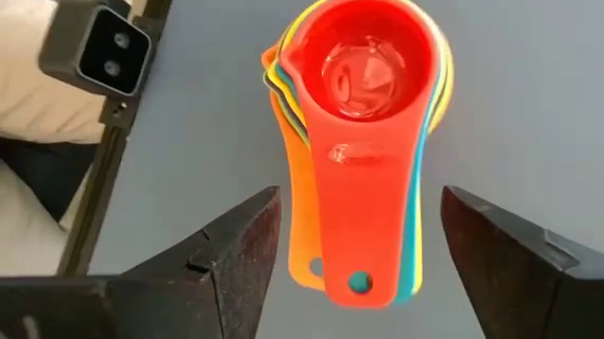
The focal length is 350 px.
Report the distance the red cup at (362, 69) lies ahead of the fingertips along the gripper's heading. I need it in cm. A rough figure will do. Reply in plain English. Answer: The gripper's remaining advance to be level with the red cup at (362, 69) is 7 cm.
